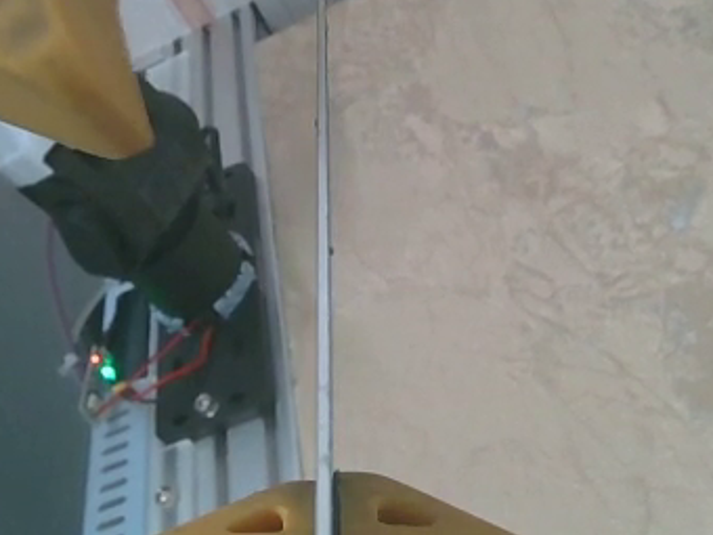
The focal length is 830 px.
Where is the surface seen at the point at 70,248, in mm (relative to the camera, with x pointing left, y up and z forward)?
(148, 10, 423)

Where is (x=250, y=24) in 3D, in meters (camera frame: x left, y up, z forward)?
(0.091, 0.210, 0.698)

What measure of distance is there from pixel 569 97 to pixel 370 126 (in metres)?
0.131

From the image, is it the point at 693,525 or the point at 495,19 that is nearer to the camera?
the point at 693,525

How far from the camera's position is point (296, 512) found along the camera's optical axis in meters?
0.084

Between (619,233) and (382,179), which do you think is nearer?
(619,233)

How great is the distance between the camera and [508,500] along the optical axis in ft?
1.178

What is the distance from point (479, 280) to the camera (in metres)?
0.435

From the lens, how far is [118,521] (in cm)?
43.9

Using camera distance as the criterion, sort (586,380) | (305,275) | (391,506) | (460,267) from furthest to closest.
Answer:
(305,275), (460,267), (586,380), (391,506)

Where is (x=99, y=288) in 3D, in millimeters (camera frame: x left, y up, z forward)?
(178, -14, 567)

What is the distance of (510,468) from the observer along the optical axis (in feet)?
1.203

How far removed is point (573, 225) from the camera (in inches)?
16.91

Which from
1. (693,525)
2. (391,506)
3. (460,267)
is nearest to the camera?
(391,506)

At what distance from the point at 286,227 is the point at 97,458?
0.177 meters

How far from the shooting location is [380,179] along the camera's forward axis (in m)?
0.512

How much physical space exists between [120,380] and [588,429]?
0.273m

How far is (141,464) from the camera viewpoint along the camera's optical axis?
0.455 m

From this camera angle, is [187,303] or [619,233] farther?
[187,303]

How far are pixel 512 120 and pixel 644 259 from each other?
5.25 inches

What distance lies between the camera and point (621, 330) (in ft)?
1.258

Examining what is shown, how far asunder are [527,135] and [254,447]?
23.4 centimetres

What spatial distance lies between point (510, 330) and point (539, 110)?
151mm
